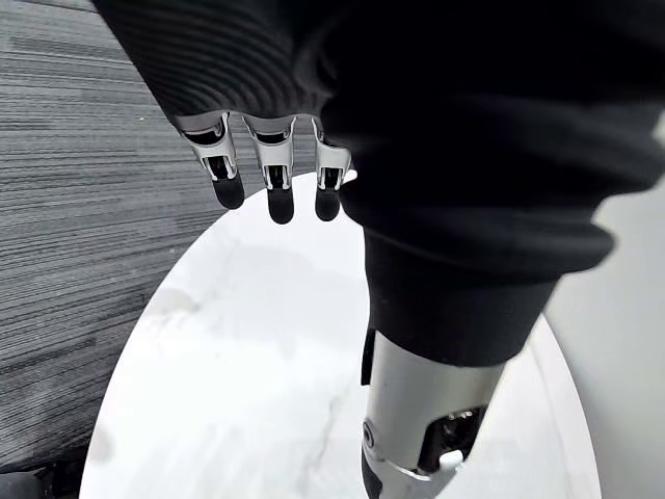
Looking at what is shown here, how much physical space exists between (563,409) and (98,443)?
587mm

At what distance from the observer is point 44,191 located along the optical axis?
1.838ft

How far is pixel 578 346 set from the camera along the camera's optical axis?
0.56 meters

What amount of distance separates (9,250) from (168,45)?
2.191ft

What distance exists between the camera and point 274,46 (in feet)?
0.21

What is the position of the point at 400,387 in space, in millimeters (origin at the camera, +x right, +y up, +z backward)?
(13, -27, -67)

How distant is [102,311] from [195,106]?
0.60 metres

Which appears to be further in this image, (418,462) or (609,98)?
(418,462)

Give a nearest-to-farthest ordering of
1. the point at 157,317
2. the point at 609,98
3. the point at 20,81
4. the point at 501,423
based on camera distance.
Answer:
the point at 609,98 → the point at 157,317 → the point at 501,423 → the point at 20,81

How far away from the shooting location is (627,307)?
51.5 cm

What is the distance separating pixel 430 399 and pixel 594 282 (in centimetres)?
63.5

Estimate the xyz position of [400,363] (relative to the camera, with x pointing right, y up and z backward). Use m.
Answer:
(0.012, -0.021, -0.065)

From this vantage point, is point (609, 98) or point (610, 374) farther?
point (610, 374)

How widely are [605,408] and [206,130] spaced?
689mm

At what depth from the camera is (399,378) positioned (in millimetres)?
67

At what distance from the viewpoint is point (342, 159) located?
5.63 inches

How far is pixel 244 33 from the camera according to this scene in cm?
6.3

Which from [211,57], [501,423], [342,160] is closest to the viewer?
[211,57]

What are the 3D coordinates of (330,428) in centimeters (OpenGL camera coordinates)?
(-0.9, -15.1, -28.4)

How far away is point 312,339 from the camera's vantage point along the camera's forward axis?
0.30 meters

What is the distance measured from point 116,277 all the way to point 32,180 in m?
0.23

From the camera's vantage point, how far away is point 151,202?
64.9 centimetres

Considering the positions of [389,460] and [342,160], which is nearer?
[389,460]
